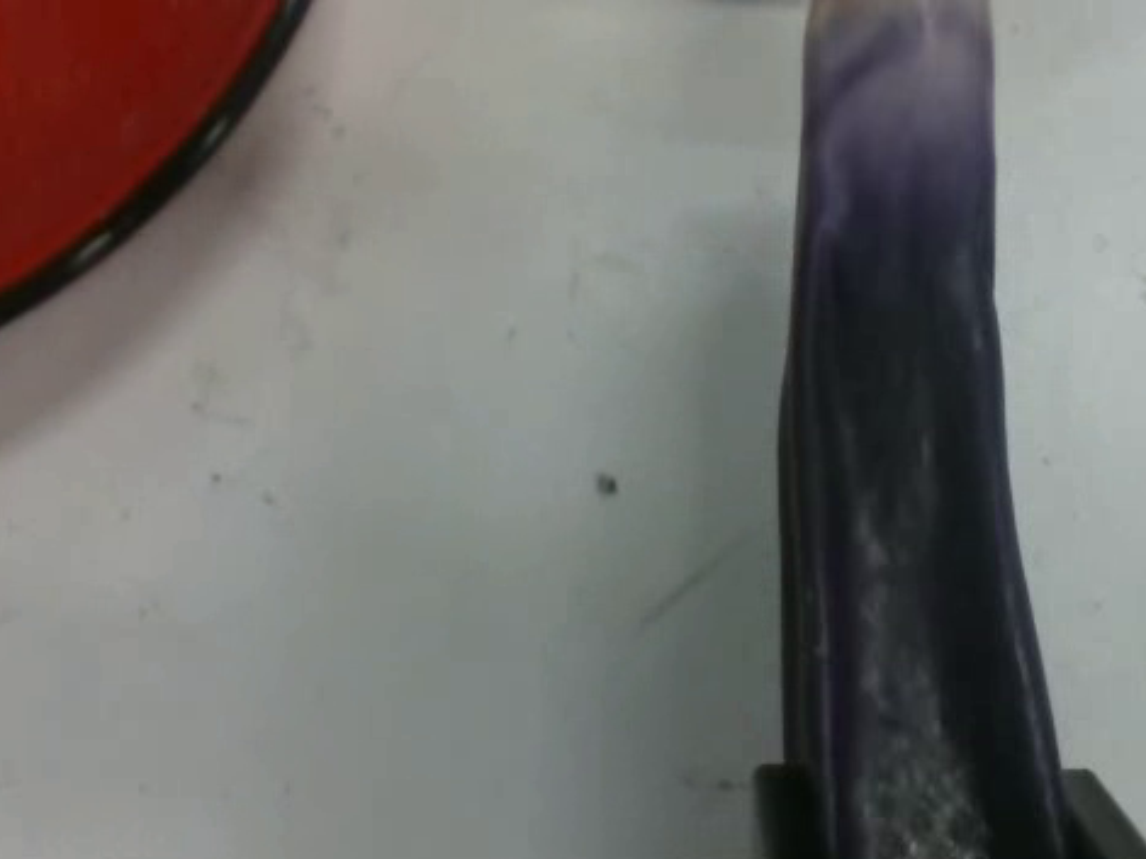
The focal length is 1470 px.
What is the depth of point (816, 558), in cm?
18.2
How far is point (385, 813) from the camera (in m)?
0.272
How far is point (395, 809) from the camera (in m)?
0.273
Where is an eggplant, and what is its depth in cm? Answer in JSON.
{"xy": [903, 534], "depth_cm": 18.2}
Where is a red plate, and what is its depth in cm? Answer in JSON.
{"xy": [52, 171], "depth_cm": 28.9}
